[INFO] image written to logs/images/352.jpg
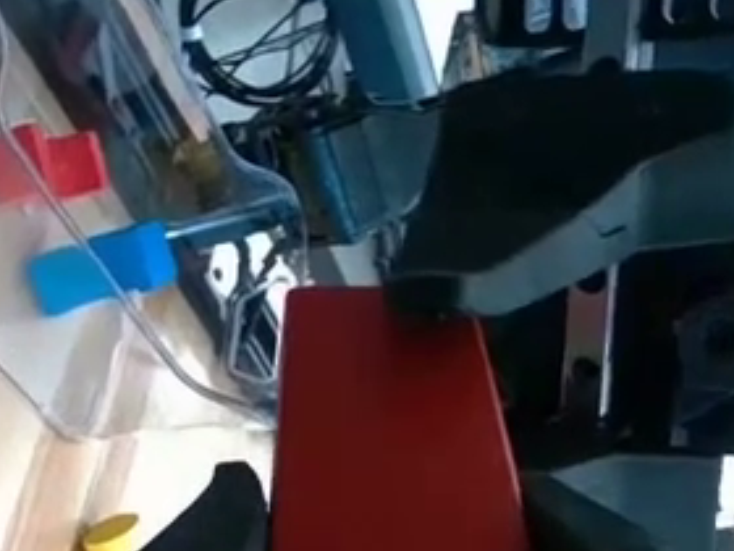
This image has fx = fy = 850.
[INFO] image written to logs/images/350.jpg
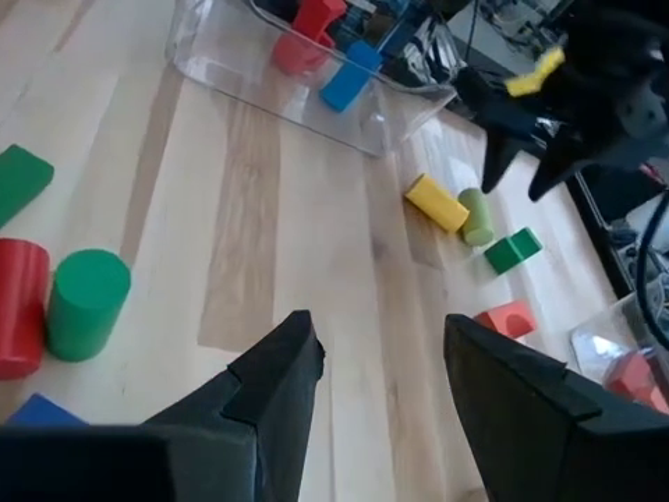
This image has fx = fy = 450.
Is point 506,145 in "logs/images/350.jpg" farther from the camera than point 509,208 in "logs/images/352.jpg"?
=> Yes.
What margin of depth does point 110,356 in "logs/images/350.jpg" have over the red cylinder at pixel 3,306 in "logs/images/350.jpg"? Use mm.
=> 38 millimeters.
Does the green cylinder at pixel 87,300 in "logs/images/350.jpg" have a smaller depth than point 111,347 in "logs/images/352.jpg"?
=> Yes.
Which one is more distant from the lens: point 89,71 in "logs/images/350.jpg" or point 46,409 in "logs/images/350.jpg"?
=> Point 89,71 in "logs/images/350.jpg".
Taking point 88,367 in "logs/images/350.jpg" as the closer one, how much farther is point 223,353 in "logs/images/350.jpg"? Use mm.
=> 41 millimeters.
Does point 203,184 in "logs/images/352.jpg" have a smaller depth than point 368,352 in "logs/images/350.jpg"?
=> No.
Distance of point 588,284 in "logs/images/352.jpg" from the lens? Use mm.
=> 183 millimeters.
